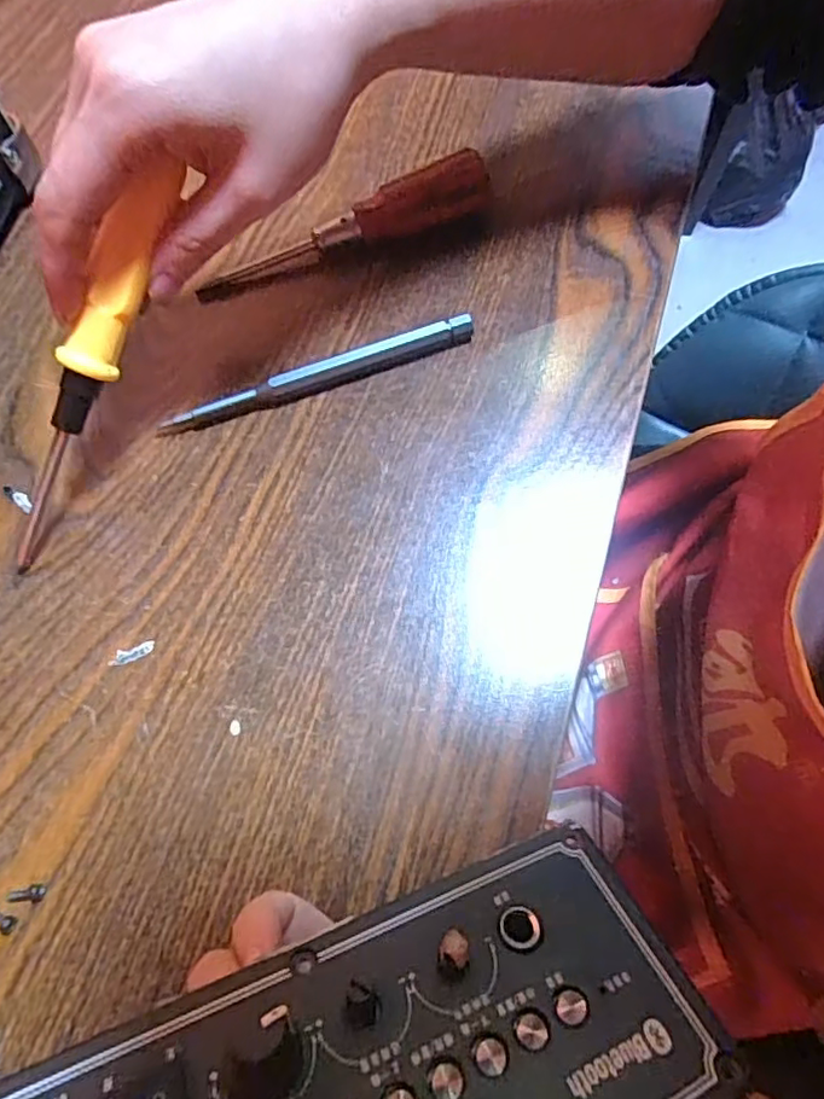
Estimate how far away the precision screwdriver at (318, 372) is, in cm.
28.7
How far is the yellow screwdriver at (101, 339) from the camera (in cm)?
23.4
